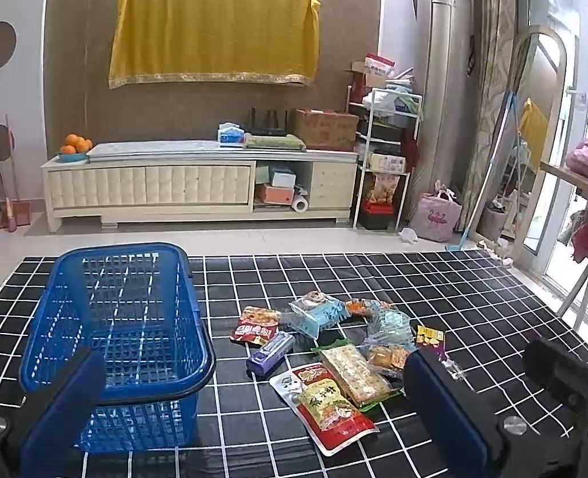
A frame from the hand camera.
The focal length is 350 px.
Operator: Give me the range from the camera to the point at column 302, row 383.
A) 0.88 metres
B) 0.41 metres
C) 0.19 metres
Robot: B) 0.41 metres
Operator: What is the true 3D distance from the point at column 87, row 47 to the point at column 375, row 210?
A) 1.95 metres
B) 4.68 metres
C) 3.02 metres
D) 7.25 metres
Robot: A) 1.95 metres
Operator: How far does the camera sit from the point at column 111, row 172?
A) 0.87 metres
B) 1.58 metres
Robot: B) 1.58 metres
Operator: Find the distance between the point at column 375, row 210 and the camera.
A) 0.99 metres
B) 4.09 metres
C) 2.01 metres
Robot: C) 2.01 metres
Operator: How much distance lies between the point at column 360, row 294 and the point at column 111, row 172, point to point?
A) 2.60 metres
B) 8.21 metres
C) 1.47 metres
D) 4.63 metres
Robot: C) 1.47 metres
